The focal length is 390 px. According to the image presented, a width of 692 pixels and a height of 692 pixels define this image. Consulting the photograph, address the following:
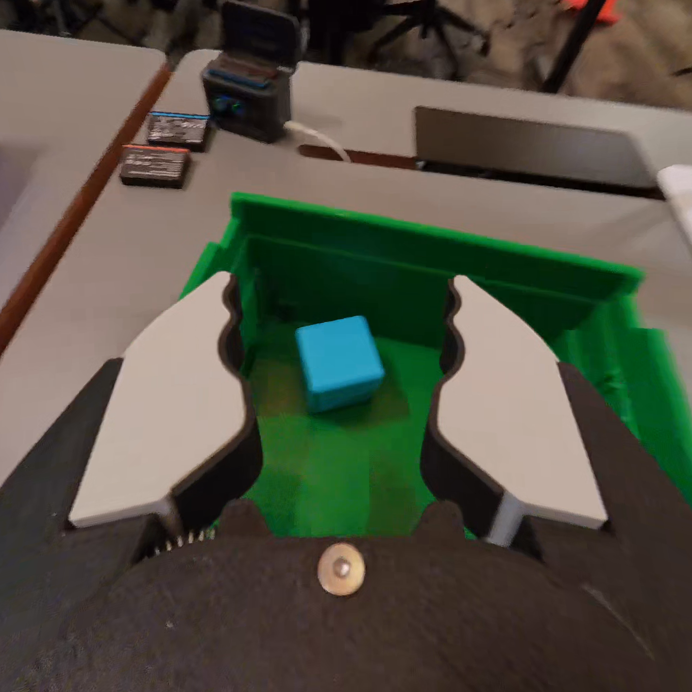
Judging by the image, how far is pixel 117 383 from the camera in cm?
8.4

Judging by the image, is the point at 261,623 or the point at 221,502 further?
the point at 221,502

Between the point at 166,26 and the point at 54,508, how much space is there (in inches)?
92.35

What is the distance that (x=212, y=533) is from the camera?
0.07 m

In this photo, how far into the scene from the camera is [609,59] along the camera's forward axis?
1957 mm

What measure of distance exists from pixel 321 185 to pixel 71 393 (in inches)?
9.85

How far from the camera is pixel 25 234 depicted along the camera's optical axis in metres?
0.30

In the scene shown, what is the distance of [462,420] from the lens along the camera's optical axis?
7.7 centimetres

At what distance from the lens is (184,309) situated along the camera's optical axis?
0.344ft

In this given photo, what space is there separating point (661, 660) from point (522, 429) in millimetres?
33

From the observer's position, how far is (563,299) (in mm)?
214

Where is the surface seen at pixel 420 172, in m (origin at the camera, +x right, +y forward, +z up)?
(0.074, 0.366, 0.174)

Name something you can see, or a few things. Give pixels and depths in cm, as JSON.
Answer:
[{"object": "green bin", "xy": [437, 240], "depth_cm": 19.5}, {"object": "blue cube", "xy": [338, 362], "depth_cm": 21.9}, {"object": "black charger case", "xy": [250, 79], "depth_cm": 32.1}]

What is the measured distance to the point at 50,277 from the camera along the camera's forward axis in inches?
10.99

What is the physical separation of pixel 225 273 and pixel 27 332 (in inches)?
8.80

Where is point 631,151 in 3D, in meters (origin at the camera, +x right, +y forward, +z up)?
(0.318, 0.410, 0.219)
